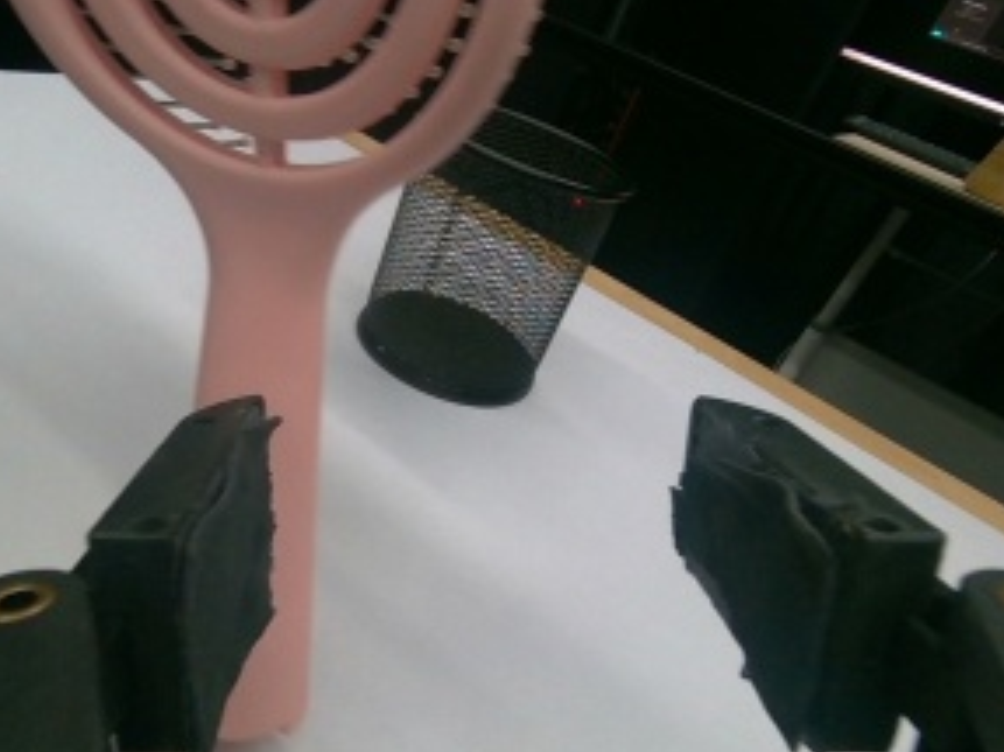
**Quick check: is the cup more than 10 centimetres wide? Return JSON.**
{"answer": false}

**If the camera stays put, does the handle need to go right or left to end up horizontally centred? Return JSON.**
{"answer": "right"}

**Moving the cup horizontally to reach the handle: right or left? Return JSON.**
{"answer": "left"}

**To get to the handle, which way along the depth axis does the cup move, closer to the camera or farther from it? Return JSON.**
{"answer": "closer"}

